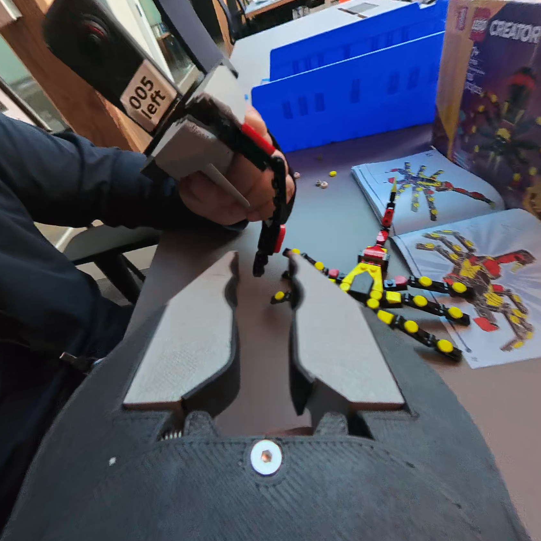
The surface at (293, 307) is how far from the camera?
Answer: That's 0.121 meters.
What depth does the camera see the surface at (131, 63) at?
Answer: Its depth is about 0.190 meters.
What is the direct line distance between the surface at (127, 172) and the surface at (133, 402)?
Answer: About 0.366 meters, straight-line.
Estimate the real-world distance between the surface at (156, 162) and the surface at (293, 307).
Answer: That's roughly 0.108 meters.
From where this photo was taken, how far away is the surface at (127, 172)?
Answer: I'd estimate 0.348 meters.
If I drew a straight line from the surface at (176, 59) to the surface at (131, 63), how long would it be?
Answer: About 6.260 meters, straight-line.
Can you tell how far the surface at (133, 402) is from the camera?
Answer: Roughly 0.061 meters.
